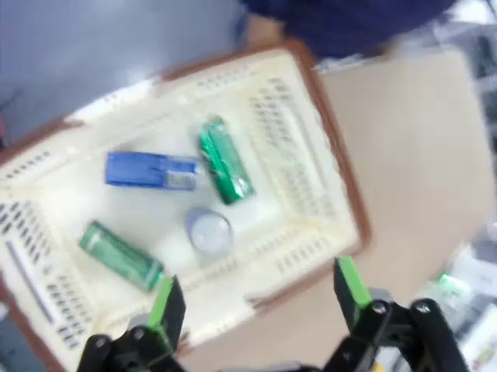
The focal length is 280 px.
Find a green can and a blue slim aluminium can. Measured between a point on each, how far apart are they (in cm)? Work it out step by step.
Green can: pixel (226, 162), depth ≈ 40.4 cm
Blue slim aluminium can: pixel (151, 170), depth ≈ 38.1 cm
Offset across the image ≈ 10.5 cm
Depth offset = 40.4 - 38.1 = 2.3 cm
Distance = √(offset across the image² + depth offset²) = √(10.5² + 2.3²) = 10.7 cm
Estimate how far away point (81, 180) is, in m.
0.38
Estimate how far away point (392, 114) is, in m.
0.58
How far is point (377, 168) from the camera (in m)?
0.56
